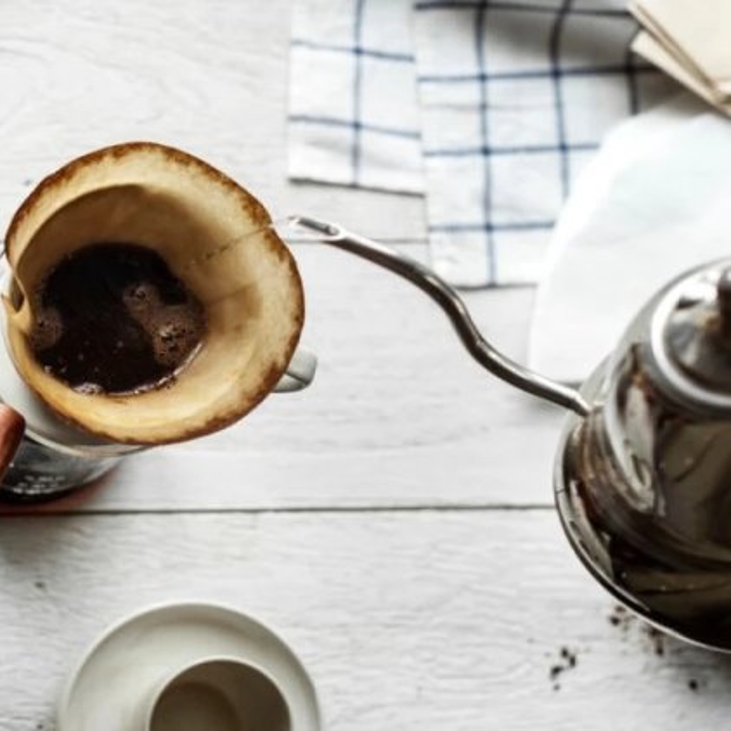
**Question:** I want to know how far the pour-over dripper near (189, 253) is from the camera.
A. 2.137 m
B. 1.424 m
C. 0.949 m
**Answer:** C

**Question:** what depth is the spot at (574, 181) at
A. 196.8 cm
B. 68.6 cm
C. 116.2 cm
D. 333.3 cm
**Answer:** C

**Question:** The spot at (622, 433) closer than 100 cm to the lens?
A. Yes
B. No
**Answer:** A

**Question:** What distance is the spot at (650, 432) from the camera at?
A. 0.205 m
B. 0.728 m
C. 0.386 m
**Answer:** B

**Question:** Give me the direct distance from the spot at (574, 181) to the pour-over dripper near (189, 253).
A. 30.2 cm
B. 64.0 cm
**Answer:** A

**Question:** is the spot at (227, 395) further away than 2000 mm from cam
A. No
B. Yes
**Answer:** A

